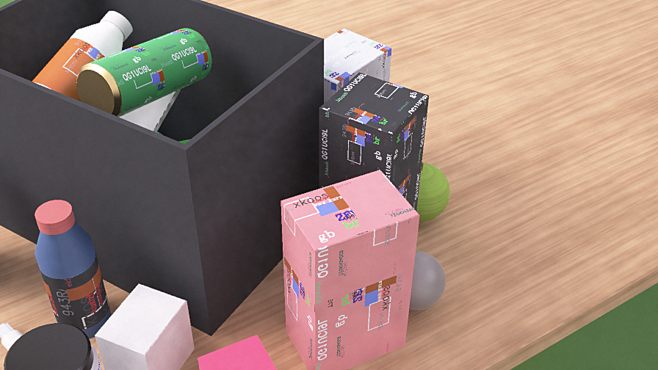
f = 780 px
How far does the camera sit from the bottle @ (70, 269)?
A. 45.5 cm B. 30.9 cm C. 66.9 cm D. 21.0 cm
C
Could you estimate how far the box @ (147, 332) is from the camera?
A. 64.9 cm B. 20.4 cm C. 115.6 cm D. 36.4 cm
A
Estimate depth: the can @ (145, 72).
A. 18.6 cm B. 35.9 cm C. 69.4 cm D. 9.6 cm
C
